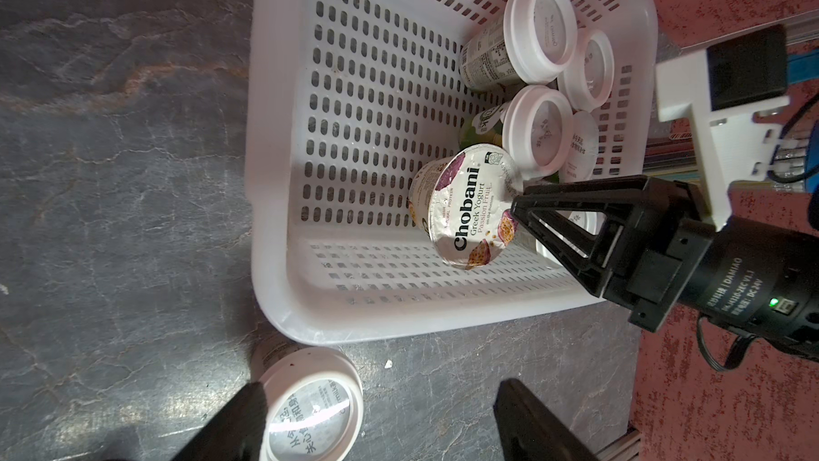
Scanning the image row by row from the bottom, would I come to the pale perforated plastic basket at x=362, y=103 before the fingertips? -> No.
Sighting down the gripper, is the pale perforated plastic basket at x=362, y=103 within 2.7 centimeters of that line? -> No.
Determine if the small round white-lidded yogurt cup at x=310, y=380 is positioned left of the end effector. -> Yes.
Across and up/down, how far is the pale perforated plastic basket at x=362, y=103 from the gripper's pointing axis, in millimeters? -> Left 16 millimeters, up 57 millimeters.
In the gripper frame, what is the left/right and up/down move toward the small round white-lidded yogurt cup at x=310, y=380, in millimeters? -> Left 40 millimeters, down 63 millimeters.
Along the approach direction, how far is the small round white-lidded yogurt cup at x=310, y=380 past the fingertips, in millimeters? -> 53 millimeters.
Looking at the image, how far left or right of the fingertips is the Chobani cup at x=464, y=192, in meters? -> Right 0.065 meters.
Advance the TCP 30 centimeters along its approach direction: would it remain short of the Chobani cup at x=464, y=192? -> No.
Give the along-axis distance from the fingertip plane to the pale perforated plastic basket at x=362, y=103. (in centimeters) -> 20.3 centimeters.
